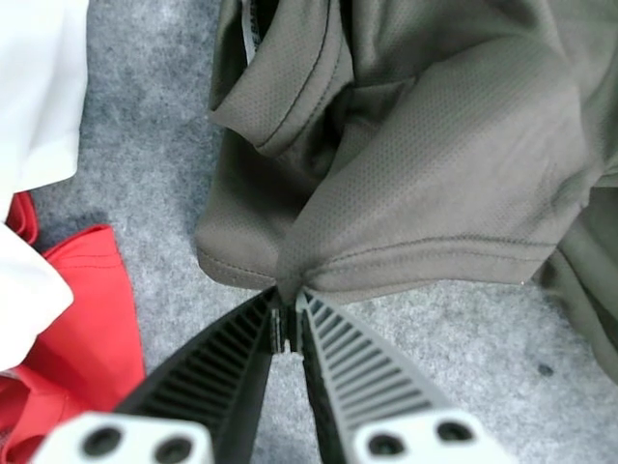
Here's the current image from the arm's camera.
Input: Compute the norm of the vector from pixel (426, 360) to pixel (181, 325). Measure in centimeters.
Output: 11.6
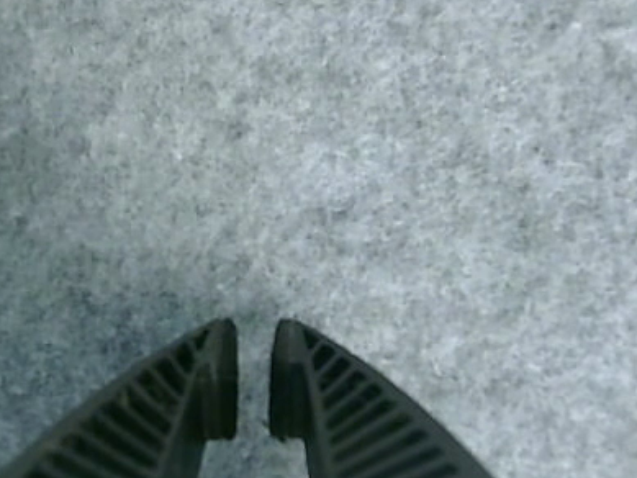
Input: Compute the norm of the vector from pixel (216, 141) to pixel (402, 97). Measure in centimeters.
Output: 4.0
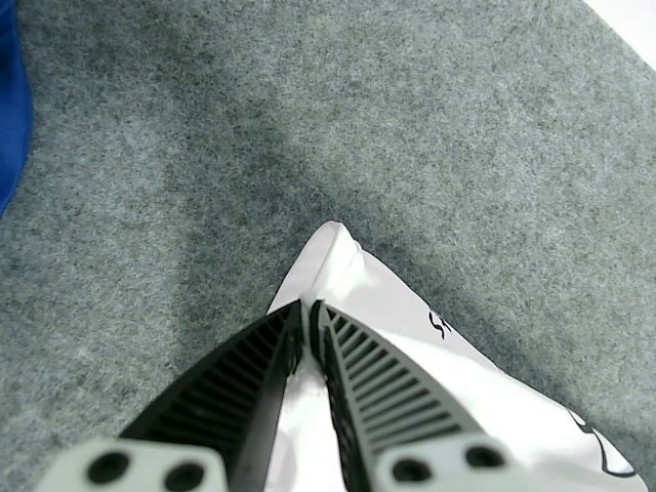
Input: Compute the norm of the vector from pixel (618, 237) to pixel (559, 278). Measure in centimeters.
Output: 4.5
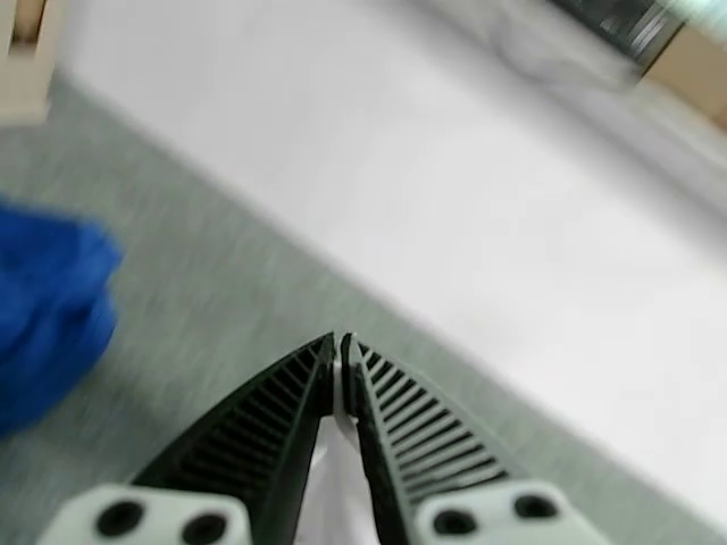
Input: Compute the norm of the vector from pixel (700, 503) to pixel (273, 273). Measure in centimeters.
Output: 47.1
